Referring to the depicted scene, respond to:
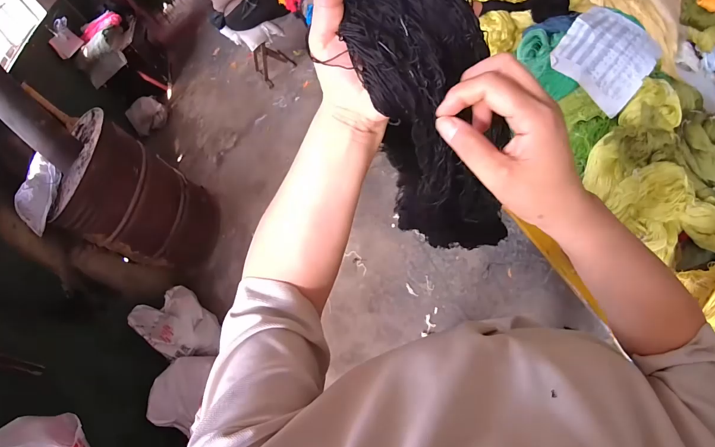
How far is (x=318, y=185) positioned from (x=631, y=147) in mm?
649

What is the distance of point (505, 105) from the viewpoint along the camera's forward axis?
0.210 metres

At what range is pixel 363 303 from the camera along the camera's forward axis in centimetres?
154.4

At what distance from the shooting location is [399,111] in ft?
0.905

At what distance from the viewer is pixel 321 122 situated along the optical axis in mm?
302

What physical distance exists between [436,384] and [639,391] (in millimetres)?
155

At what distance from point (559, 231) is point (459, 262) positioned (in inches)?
50.26

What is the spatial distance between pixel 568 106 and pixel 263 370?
28.98 inches

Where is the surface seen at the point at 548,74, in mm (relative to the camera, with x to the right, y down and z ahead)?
(393, -313, 646)

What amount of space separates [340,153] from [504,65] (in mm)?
148

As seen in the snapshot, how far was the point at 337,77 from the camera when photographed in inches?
10.63

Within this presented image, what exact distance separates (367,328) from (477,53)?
1313 mm

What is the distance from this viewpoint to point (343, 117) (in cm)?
29.2

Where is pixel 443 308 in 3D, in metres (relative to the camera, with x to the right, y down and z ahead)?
(0.341, 0.345, 1.424)

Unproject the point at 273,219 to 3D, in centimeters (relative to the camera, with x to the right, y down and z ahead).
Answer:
(-7.7, -0.3, 33.1)

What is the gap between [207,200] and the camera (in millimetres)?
2017

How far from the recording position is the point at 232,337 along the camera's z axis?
0.963 feet

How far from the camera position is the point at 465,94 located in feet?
0.743
